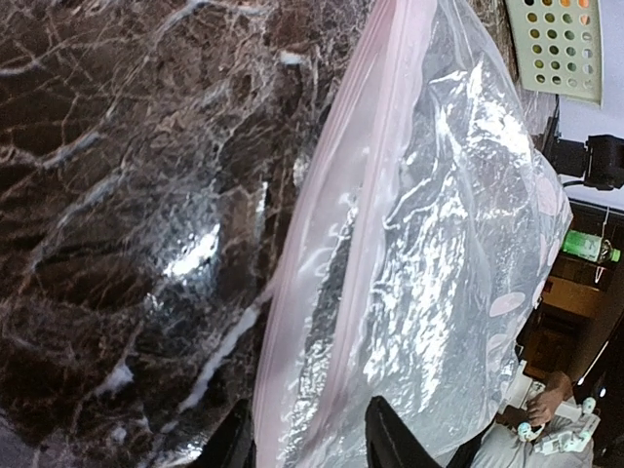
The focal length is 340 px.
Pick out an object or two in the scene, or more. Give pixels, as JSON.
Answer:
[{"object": "zipper", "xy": [366, 195]}]

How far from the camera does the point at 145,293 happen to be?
0.07 meters

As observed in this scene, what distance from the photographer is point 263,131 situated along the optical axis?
3.29 inches

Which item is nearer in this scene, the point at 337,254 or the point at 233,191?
the point at 233,191

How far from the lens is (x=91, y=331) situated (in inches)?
2.49

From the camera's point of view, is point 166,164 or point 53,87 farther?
point 166,164

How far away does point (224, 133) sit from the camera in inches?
3.00

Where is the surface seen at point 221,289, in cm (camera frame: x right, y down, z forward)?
(-2.2, 1.4, 8.6)

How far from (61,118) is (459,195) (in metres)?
0.16

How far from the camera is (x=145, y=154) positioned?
65 mm

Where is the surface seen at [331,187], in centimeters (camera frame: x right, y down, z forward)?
(0.8, -1.4, 9.9)

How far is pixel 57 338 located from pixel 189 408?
4.6cm

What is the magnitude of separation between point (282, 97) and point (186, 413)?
0.312ft

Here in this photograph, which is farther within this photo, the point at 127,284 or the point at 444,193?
the point at 444,193

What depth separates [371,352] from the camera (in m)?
0.14

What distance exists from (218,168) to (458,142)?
123 millimetres

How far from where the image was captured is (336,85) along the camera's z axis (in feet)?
0.32

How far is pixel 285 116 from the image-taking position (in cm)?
8.7
